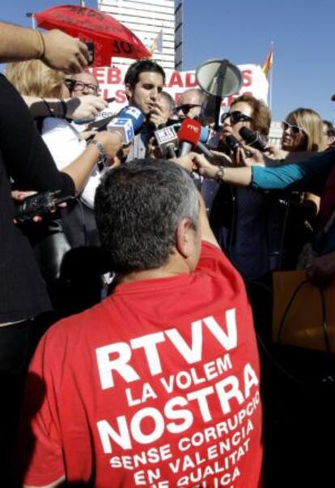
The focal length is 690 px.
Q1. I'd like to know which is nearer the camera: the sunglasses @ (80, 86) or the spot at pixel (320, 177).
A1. Closer: the spot at pixel (320, 177)

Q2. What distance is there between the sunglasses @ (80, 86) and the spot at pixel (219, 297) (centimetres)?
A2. They're about 205.5 cm apart.

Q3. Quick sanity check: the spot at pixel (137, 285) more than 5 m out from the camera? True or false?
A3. False.

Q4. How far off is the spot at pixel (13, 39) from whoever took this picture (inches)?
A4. I'd say 79.9 in.

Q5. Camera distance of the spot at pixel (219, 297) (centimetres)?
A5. About 198.2 cm from the camera.

